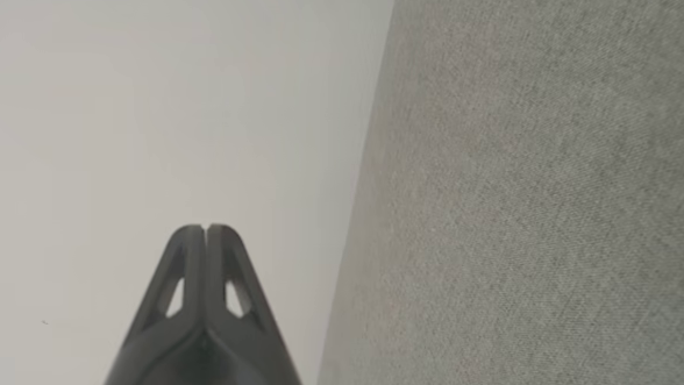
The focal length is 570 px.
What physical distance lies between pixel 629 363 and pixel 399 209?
0.537 ft

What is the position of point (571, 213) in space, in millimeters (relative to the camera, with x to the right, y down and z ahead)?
(69, 6, 203)

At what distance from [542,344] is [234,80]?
1.270 ft

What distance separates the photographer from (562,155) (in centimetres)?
20.6

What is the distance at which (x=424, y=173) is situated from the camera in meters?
0.310

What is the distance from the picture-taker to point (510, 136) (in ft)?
0.764

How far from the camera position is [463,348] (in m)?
0.269

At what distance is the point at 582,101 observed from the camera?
198mm

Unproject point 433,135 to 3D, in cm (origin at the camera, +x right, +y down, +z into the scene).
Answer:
(4.2, -2.8, 29.6)

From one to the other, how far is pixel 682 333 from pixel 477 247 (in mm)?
94

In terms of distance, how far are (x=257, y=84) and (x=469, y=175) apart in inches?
12.67

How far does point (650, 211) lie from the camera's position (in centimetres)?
17.5

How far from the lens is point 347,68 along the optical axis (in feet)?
1.852

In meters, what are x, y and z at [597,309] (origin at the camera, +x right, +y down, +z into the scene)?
(0.073, 0.034, 0.195)

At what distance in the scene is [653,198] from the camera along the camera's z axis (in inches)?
6.87

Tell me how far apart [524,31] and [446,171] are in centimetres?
7.9

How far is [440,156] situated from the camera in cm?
28.9

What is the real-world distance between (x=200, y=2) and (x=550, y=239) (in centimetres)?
38.2
